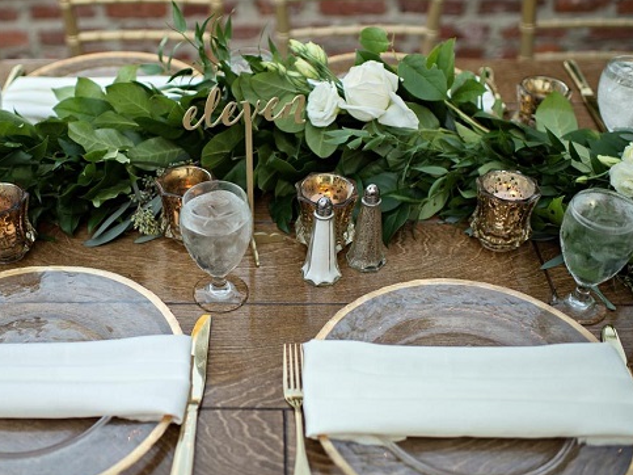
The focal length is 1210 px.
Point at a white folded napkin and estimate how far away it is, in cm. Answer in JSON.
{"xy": [28, 379], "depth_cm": 116.1}
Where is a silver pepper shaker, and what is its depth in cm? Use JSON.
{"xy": [323, 247], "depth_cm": 128.4}
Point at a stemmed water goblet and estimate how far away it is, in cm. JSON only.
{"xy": [595, 247], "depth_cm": 119.8}
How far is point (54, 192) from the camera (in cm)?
139.7
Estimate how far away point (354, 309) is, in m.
1.244
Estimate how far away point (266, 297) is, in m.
1.289
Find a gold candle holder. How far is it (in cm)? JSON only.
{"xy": [503, 209], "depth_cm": 131.0}
